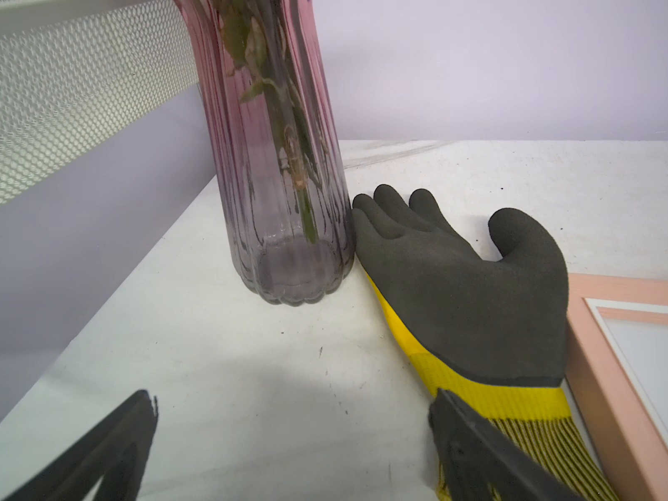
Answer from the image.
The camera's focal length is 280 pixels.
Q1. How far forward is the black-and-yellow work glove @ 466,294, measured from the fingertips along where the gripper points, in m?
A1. 0.09

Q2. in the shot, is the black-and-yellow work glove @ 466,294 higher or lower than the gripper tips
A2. higher

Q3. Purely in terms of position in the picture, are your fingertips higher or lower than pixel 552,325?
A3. lower

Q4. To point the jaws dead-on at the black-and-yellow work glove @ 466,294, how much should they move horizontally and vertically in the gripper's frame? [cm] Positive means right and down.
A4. 11, 2

